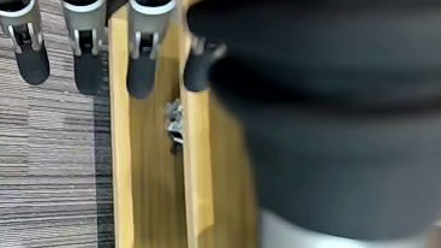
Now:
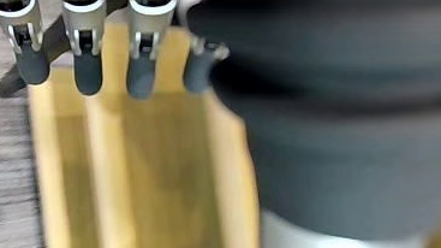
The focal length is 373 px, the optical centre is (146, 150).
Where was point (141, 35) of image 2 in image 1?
on the gripper
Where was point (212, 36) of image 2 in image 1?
on the gripper
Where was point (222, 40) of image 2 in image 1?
on the gripper
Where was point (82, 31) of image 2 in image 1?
on the gripper
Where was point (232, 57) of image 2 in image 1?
on the gripper
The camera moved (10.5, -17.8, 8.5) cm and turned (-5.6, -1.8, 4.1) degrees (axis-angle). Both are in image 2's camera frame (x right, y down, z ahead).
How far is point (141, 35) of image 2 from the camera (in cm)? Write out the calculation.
Match in image 1: it moves with the camera, so can't triangulate
Estimated depth ≈ 13.7 cm
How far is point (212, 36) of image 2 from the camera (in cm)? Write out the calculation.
Match in image 1: it moves with the camera, so can't triangulate
Estimated depth ≈ 6.5 cm
